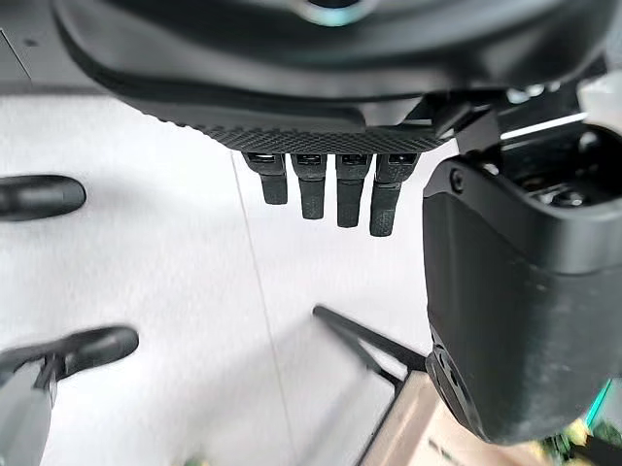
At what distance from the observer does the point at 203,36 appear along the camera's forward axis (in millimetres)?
43

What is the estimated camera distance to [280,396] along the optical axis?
2.236 ft

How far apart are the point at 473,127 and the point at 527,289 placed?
3.4 cm

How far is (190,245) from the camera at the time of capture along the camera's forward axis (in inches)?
21.70

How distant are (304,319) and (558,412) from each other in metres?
0.665

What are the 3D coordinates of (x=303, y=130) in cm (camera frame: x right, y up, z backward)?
(-0.5, 2.6, -6.9)

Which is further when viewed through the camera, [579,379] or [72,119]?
[72,119]

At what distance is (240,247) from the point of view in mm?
605

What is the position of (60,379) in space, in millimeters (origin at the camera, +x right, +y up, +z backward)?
(-392, -200, -432)

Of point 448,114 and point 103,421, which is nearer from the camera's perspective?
point 448,114

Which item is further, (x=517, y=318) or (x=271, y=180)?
(x=271, y=180)

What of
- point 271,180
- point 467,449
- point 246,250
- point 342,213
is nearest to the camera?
point 271,180

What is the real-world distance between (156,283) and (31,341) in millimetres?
184

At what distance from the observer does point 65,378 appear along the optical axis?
0.441m

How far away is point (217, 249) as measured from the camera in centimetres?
57.9

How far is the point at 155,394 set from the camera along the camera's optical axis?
21.16 inches

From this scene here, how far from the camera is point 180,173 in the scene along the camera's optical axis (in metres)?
0.533

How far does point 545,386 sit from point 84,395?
2.123 feet

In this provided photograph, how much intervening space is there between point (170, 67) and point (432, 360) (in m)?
0.115

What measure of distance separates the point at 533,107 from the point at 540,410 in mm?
66

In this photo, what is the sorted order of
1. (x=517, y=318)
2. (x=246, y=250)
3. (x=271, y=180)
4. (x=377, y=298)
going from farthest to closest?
(x=377, y=298)
(x=246, y=250)
(x=271, y=180)
(x=517, y=318)

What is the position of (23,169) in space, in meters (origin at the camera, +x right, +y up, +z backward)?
(-0.441, 0.108, -0.426)

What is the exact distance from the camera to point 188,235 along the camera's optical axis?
54.9 centimetres
